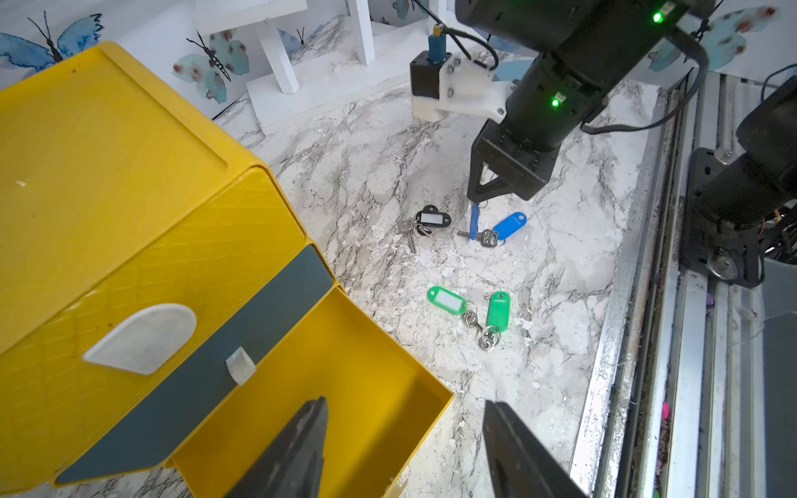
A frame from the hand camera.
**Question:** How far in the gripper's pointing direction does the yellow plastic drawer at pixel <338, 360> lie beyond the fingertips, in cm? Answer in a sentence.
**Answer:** The remaining forward travel before the fingers are even with the yellow plastic drawer at pixel <338, 360> is 16.3 centimeters.

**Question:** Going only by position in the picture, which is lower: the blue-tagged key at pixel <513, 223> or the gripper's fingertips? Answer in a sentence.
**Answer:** The gripper's fingertips are lower in the picture.

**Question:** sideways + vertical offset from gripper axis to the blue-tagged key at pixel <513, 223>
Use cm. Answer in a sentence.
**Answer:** To center the blue-tagged key at pixel <513, 223> on the tool axis, the gripper moves 14.0 centimeters to the right and 4.0 centimeters down.

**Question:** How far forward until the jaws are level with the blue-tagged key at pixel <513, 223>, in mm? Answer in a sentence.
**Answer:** Along where the gripper points, the separation between its tips and the blue-tagged key at pixel <513, 223> is 269 millimeters.

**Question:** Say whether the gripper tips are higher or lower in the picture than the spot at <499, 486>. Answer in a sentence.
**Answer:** In the picture, the gripper tips appear higher than the spot at <499, 486>.

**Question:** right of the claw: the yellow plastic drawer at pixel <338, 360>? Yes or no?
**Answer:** No

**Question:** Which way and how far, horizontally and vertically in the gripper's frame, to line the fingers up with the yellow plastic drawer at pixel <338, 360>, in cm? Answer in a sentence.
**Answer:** The in-plane displacement from the gripper axis to the yellow plastic drawer at pixel <338, 360> amounts to 7.0 centimeters to the left and 14.9 centimeters down.

